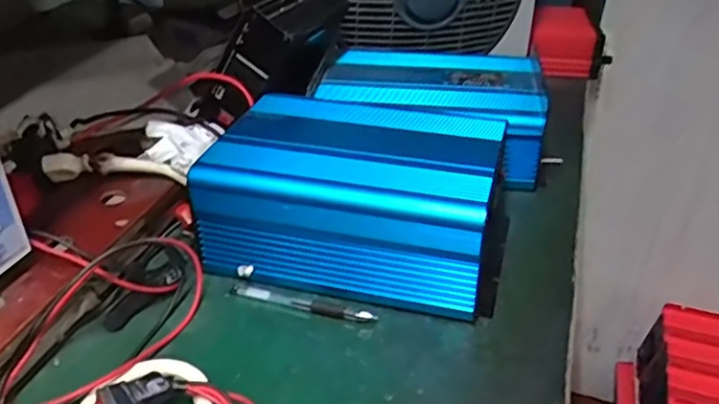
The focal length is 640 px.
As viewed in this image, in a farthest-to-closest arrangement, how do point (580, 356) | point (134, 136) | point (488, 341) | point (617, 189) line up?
point (580, 356)
point (617, 189)
point (134, 136)
point (488, 341)

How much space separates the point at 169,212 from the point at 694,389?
0.771 metres

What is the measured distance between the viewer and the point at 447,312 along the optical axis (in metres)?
0.540

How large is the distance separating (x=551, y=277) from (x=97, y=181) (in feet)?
1.439

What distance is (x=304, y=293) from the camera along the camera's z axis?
1.845 feet

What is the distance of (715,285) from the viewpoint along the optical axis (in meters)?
1.044

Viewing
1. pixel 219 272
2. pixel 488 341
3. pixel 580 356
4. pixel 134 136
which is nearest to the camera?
pixel 488 341

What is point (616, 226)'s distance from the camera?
1037mm

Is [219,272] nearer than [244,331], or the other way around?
[244,331]

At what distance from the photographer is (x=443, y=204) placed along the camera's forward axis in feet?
1.618

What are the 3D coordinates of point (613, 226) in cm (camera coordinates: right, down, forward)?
(41.2, 4.0, 104.1)

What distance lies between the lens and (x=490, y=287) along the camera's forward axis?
1.863ft

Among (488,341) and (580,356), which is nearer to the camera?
(488,341)

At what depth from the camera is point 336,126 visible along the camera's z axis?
606mm

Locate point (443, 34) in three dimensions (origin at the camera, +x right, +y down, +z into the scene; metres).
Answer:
(0.105, -0.209, 0.801)

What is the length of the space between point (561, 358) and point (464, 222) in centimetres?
13.8

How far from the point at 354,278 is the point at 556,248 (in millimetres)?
217

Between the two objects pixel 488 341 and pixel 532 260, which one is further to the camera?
pixel 532 260

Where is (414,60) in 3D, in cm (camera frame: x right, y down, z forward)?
(6.7, -17.1, 77.4)

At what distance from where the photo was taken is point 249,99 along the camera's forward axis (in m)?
0.651

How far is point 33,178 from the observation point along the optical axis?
576 millimetres

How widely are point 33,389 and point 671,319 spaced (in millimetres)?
903

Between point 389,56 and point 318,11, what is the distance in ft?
0.330
